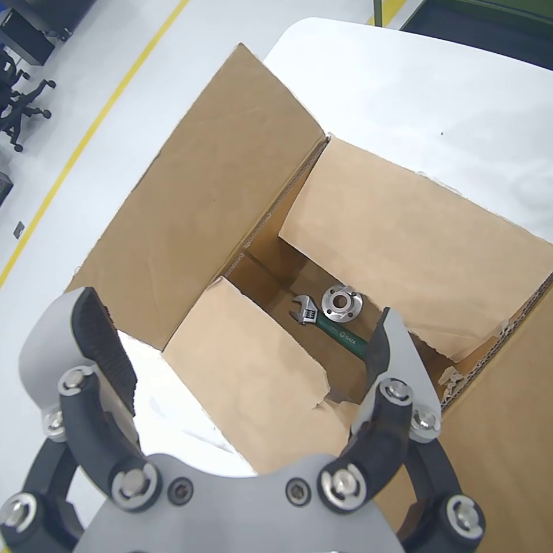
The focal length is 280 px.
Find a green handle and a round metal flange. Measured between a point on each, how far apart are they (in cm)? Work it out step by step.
Green handle: pixel (327, 326), depth ≈ 39.9 cm
Round metal flange: pixel (339, 301), depth ≈ 40.3 cm
Offset across the image ≈ 4.0 cm
Depth offset = 40.3 − 39.9 = 0.4 cm
Straight-line distance = √(offset across the image² + depth offset²) = √(4.0² + 0.4²) = 4.0 cm
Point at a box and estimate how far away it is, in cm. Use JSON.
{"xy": [403, 256], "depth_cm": 25.3}
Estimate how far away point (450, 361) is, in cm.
25.8
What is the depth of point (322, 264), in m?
0.30
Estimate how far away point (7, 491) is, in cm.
145.4
